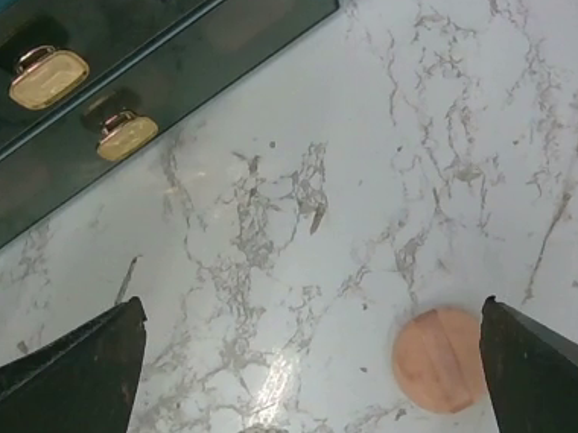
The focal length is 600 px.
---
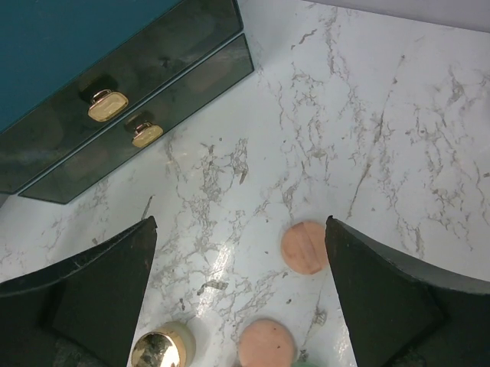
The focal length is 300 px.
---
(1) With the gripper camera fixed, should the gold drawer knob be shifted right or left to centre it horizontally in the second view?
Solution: right
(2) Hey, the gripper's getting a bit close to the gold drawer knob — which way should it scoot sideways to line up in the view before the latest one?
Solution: left
